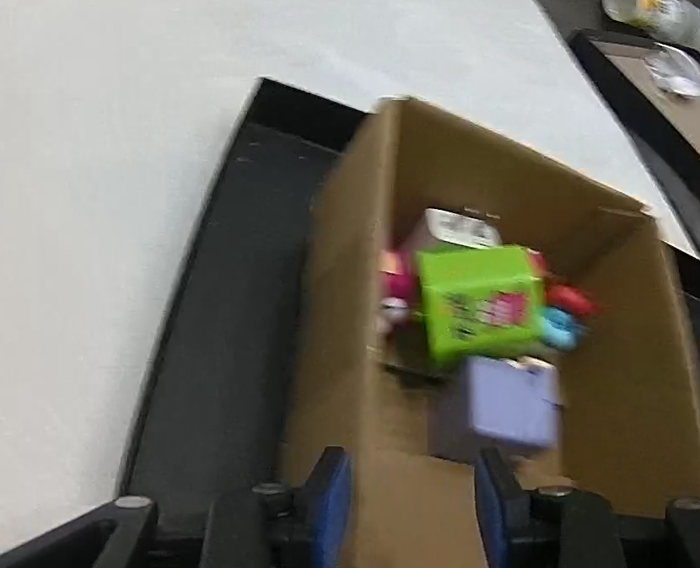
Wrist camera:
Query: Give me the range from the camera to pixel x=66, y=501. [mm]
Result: Looking through the camera, pixel x=66, y=501 is about 206 mm away.
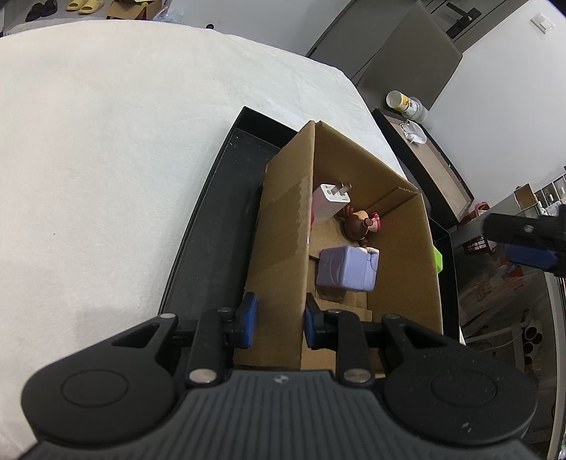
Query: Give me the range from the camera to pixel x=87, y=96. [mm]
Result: Looking through the camera, pixel x=87, y=96 is about 203 mm away.
